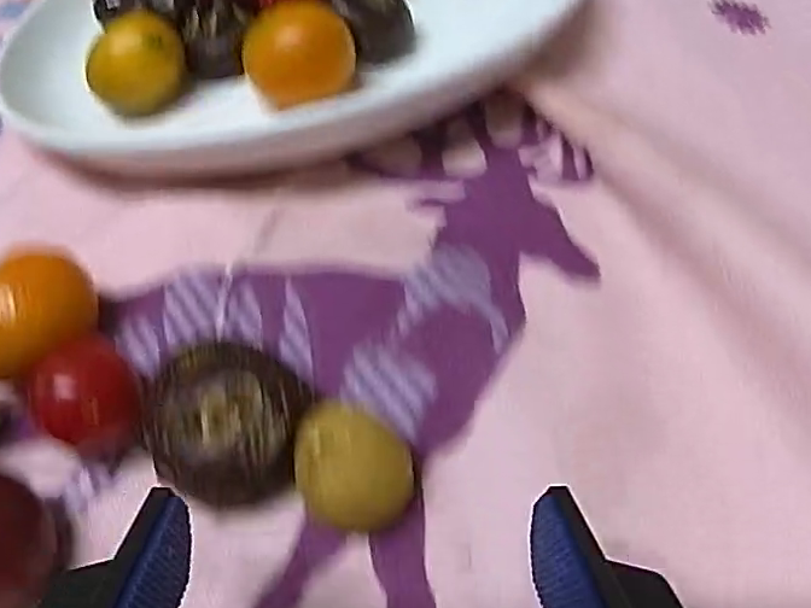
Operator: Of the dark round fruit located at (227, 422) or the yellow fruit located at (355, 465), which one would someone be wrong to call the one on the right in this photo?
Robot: the dark round fruit
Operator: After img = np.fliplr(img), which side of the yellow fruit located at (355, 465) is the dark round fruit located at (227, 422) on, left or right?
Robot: right
